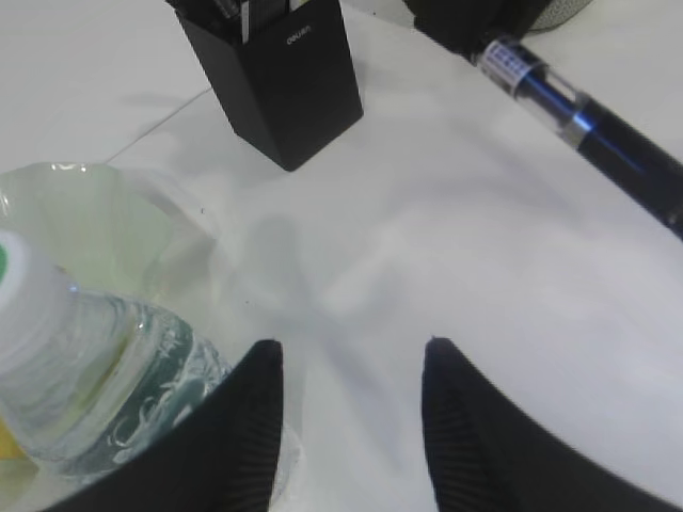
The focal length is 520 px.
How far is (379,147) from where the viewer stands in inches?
14.53

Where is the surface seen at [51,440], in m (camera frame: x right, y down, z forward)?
(-0.078, 0.054, 0.142)

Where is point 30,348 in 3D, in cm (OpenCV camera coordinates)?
(-7.2, 2.5, 12.2)

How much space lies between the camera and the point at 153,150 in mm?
417

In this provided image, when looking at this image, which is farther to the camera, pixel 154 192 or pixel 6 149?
pixel 6 149

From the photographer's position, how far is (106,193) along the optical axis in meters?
0.325

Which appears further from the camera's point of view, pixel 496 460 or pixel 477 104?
pixel 477 104

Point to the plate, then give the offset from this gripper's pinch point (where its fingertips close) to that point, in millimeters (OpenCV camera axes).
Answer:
[97, 219], offset (-157, -44, 214)

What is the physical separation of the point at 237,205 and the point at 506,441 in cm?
30.7

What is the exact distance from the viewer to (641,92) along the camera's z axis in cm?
34.9

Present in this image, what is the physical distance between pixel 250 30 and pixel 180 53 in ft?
0.776

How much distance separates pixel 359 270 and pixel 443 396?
0.705ft

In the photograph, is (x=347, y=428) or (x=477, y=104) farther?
(x=477, y=104)

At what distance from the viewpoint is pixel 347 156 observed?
0.370 metres

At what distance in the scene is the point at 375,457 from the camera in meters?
0.250

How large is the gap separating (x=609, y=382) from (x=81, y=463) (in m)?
0.222

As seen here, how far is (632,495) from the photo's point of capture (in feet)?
0.208

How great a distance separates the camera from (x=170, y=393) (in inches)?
6.26

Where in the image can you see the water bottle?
[101,368]
